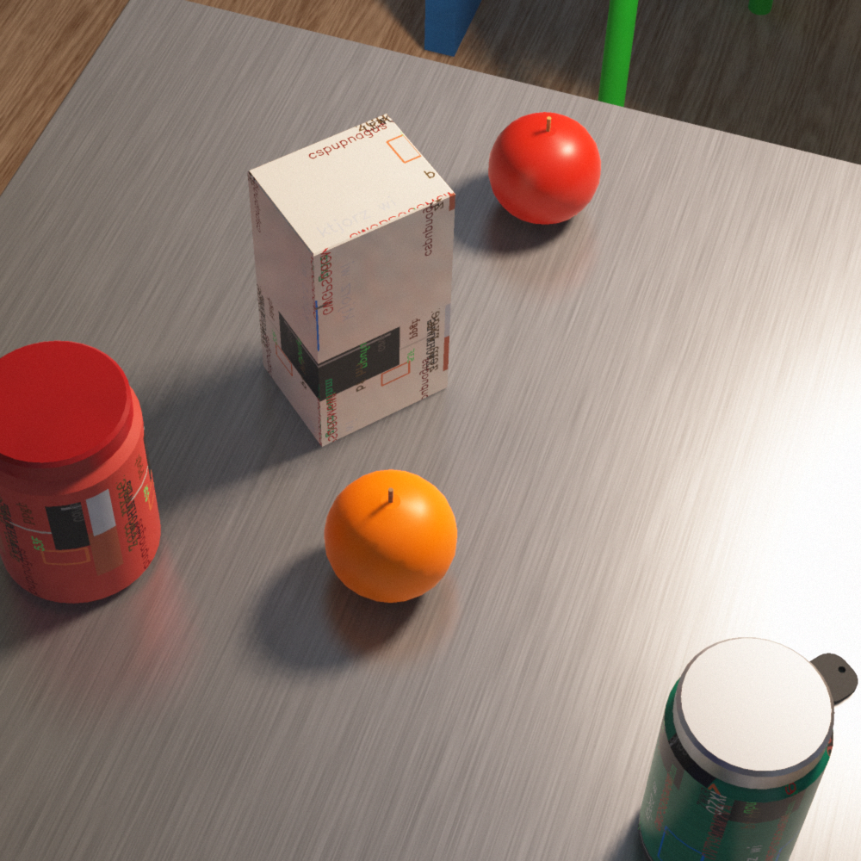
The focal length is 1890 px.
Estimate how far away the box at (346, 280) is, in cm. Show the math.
Real size ≈ 10.9 cm
Endpoints: (257, 288), (451, 272)
Apparent size = sqrt((451 - 257)^2 + (288 - 272)^2) = 195 px
Distance from the camera = focal length * real size / apparent size = 1890 * 10.9 / 195 = 105.6 cm
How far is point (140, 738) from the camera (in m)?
0.951
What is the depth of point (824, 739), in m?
0.808
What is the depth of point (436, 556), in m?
0.966
